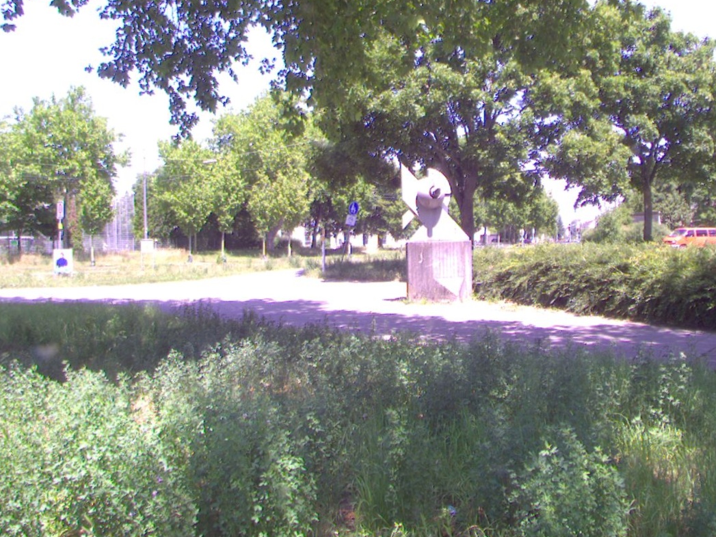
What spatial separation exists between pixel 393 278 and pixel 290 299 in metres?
7.19

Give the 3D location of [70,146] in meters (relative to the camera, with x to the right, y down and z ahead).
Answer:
(-22.92, -9.35, 54.28)

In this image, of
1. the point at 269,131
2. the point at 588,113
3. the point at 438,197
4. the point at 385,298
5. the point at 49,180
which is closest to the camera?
the point at 438,197

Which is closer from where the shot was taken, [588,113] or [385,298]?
[385,298]

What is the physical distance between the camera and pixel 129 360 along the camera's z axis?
7.86 m

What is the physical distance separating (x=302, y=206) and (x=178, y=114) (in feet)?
102

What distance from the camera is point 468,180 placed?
26.3 m

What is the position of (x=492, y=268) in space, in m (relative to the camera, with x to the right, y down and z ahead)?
(3.28, 0.00, 16.19)

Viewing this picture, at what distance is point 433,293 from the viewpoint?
15762mm

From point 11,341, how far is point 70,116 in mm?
51199

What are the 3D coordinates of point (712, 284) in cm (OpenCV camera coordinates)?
(553, 25, 1026)

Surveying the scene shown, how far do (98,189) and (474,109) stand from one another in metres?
32.4

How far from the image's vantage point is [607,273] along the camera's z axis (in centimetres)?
1237

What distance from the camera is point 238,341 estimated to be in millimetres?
7492

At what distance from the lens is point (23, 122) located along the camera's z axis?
5542cm

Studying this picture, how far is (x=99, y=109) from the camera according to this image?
5714cm

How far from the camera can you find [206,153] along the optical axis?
63.5m

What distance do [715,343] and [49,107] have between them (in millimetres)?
55373

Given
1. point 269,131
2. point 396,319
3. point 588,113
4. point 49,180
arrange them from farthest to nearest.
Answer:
point 269,131
point 49,180
point 588,113
point 396,319

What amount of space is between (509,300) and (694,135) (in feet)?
49.9

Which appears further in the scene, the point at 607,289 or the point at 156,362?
the point at 607,289

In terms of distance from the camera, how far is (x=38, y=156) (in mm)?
54581

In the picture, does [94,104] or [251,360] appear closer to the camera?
[251,360]
